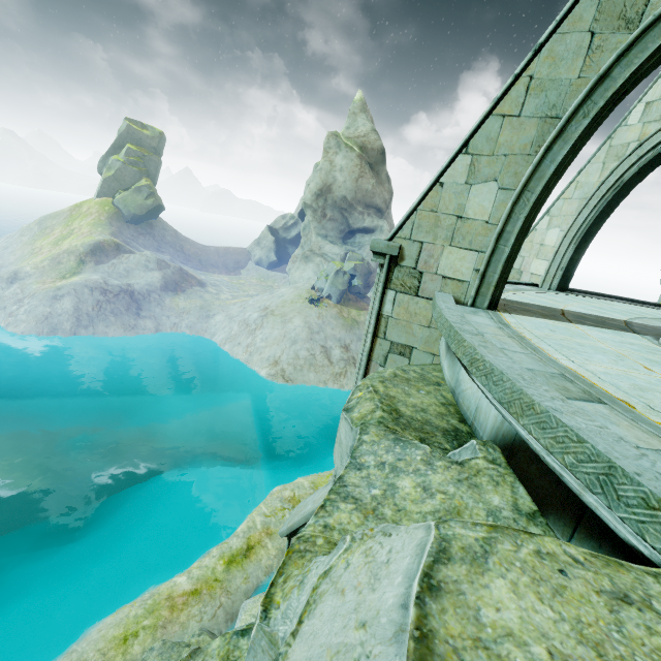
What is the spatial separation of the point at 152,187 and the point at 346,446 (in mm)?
67894

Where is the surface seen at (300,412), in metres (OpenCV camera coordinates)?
(-2.83, 7.63, 30.72)

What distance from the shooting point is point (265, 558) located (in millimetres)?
15672

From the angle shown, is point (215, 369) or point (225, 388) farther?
point (215, 369)

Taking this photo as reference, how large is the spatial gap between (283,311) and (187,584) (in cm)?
2755

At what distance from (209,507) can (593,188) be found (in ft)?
72.5

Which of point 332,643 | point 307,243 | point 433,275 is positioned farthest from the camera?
point 307,243

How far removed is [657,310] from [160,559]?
71.6ft

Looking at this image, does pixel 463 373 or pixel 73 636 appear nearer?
pixel 463 373

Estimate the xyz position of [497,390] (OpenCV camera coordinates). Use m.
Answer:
(1.11, 0.40, 2.20)

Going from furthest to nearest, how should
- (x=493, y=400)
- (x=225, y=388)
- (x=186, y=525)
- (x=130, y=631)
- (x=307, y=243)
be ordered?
(x=307, y=243) > (x=225, y=388) > (x=186, y=525) > (x=130, y=631) > (x=493, y=400)

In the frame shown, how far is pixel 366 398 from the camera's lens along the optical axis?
3.45 metres

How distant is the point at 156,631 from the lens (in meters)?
12.3

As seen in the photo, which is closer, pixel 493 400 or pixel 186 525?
pixel 493 400

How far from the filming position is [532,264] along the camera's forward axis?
974 cm

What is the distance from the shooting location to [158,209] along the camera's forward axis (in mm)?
58906

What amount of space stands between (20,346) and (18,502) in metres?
15.7

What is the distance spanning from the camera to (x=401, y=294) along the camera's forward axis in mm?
5180

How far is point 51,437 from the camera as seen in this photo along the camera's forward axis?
88.5 ft

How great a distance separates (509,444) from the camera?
7.86 ft

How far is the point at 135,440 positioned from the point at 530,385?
108ft

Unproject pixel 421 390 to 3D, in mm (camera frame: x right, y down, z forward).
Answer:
(1053, 696, 3809)

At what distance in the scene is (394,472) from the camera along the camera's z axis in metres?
2.34
